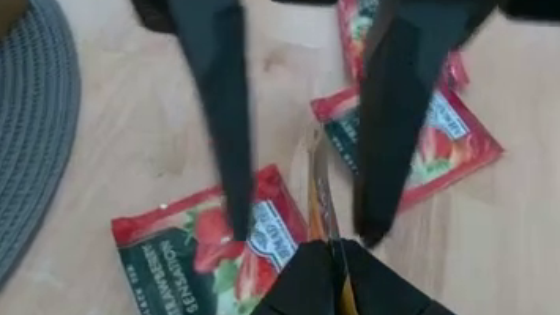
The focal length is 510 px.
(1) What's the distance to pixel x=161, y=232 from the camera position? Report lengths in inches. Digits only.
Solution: 8.1
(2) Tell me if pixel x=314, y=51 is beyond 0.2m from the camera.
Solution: yes
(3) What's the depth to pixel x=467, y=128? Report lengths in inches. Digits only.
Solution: 9.8
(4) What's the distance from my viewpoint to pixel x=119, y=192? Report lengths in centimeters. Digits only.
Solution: 22.0
